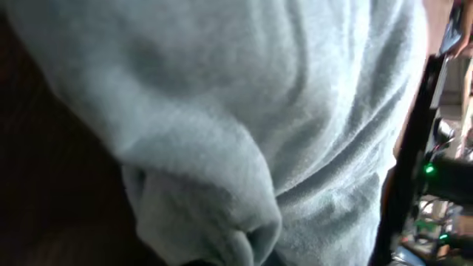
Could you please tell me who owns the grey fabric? Sorry, the photo can't tell me that.
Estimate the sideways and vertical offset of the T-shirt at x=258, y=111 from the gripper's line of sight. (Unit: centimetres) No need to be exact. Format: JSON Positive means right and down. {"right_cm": 1, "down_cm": -4}
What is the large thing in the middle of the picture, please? A piece of rumpled grey cloth.
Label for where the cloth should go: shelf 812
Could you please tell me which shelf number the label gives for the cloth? The label says the cloth should go on shelf 812.
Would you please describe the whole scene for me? A light grey, rumpled piece of cloth fills much of the view, hanging in soft folds. The left side is very dark, while a black object with small green lights and a blurry, cluttered background can be seen on the right.
